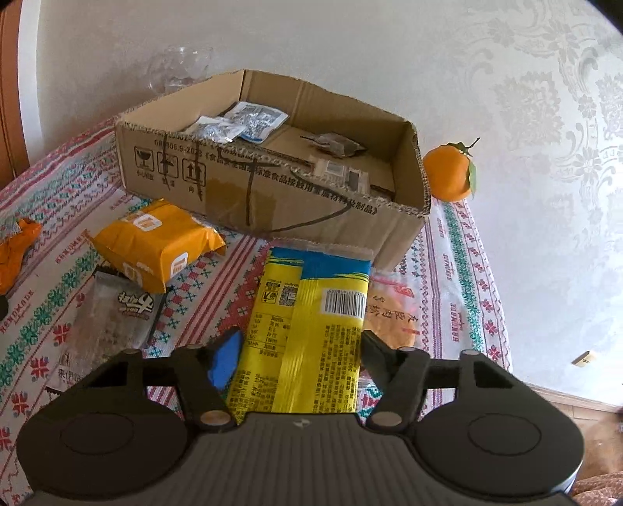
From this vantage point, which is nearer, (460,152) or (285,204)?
(285,204)

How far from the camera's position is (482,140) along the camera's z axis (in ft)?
1.212

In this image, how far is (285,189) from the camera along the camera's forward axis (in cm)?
18.1

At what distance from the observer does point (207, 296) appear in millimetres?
181

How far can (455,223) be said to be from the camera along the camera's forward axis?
340mm

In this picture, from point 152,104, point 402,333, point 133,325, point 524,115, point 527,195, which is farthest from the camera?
point 527,195

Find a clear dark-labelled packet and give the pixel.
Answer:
(113,323)

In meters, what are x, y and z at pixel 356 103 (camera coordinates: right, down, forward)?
(0.075, -0.220, 0.341)

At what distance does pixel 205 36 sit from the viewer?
1.166 ft

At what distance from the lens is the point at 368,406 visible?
0.156m

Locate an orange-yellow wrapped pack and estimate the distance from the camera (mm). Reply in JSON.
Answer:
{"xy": [155, 241], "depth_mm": 150}

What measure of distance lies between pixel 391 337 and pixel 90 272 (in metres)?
0.209

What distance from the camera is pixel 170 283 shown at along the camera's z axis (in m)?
0.179

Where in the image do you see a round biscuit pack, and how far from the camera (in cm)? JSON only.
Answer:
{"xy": [393, 315], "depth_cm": 17.9}

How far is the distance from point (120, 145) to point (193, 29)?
0.353 metres

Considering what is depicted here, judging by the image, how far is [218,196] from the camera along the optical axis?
20.0cm

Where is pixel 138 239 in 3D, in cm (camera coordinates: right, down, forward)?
(-9.4, -1.6, 14.9)

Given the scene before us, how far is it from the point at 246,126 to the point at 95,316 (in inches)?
10.25

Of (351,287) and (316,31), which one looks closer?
(351,287)

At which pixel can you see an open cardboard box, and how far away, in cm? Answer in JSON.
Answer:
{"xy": [272, 187], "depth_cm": 18.3}

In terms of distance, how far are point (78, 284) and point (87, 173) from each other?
0.490 feet

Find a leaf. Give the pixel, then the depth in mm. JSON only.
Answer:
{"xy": [472, 180], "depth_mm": 339}
